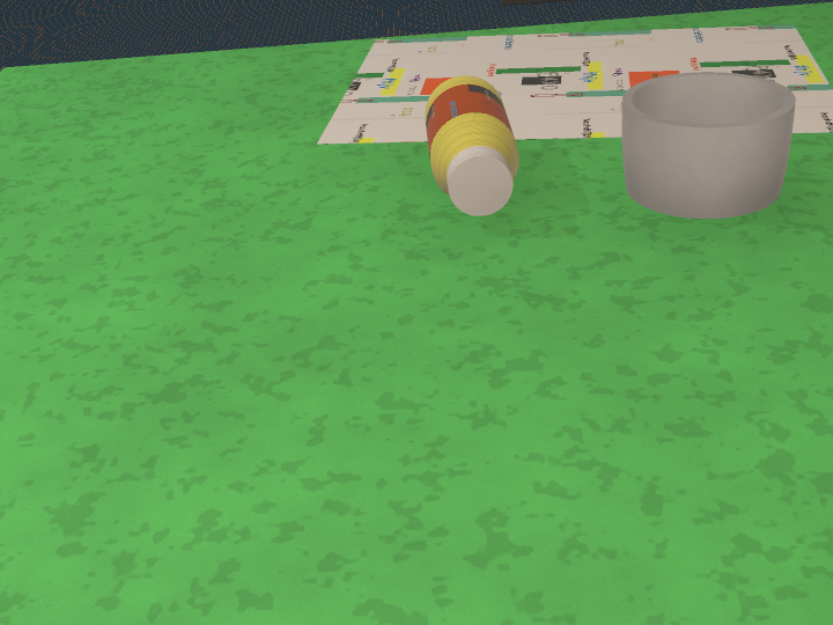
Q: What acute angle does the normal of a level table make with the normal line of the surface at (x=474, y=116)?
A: 5°
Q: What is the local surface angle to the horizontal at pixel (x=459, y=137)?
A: 33°
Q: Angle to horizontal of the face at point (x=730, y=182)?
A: 86°
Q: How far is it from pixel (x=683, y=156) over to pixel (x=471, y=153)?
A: 4 in
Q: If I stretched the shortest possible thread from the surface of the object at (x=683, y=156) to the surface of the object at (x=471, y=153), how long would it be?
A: 2 in
